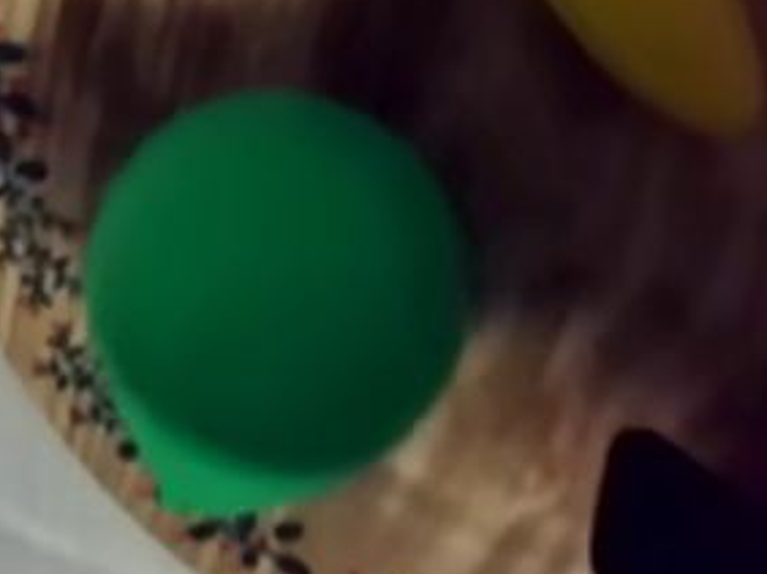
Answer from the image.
Exceeds 8cm in width: the green pear? (yes/no)
Answer: No.
What depth does the camera see the green pear at? Answer in a sentence.
Answer: I'd say 15cm.
